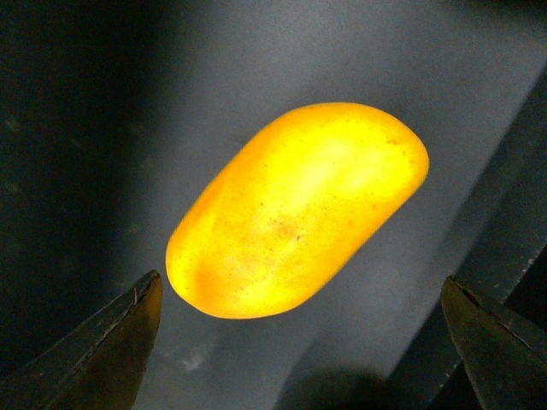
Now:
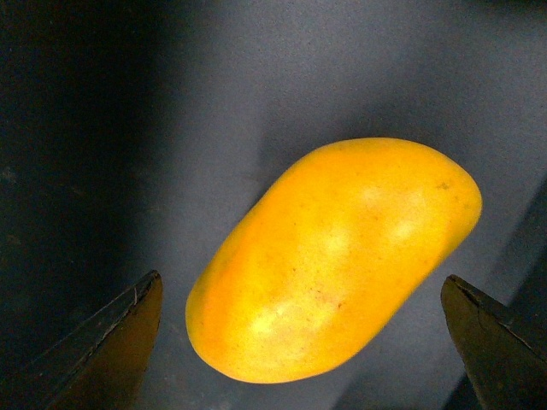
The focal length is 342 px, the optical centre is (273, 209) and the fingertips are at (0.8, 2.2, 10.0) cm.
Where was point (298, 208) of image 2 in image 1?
[270, 153]
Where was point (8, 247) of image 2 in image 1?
[5, 193]
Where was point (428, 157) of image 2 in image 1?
[383, 118]
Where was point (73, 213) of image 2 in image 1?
[70, 164]
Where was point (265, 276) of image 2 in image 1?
[237, 210]
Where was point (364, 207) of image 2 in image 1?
[325, 154]
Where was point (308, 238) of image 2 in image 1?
[276, 178]
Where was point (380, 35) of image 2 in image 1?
[357, 18]
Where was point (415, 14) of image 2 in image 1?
[388, 1]
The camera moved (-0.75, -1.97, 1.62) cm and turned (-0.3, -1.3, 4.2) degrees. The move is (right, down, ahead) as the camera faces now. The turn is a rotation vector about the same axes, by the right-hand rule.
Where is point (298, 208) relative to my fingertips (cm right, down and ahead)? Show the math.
In image 1: (270, 153)
Lens distortion: small
Corrected for the turn = (270, 153) rotated by (0.3, 1.3, -4.2) degrees = (274, 151)
Disparity in y = 151 - 208 = -57 px
Pixels from centre = 151 - 209 = -58 px
Depth = (focal length × move down - pixels from centre × move ahead) / disparity = (342 × (-1.97) - (-58) × 1.62) / (-57) = (-673.74 - (-93.96)) / (-57) = -579.78 / (-57) = 10.2 cm
Right of the camera = (x - centre x) × depth / focal length = (298 - 273) × 10.2 / 342 = 0.7 cm
Down from the camera = (y - centre y) × depth / focal length = (208 - 209) × 10.2 / 342 = 0.0 cm
Offset = (right, down, depth) - fingertips = (0.7, 0.0, 10.2) - (0.8, 2.2, 10.0) = (-0.1, -2.2, 0.2) cm
Between the fingers? no
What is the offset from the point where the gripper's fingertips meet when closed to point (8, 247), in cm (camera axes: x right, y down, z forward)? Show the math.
In image 1: (5, 193)
Lens distortion: small
Corrected for the turn = (5, 193) rotated by (0.3, 1.3, -4.2) degrees = (17, 211)
Disparity in y = 211 - 247 = -36 px
Pixels from centre = 211 - 209 = 2 px
Depth = (focal length × move down - pixels from centre × move ahead) / disparity = (342 × (-1.97) - 2 × 1.62) / (-36) = (-673.74 - 3.24) / (-36) = -676.98 / (-36) = 18.8 cm
Right of the camera ≈ -14.8 cm
Down from the camera ≈ 2.1 cm
Offset = (right, down, depth) - fingertips = (-14.8, 2.1, 18.8) - (0.8, 2.2, 10.0) = (-15.6, -0.1, 8.8) cm
Between the fingers? no
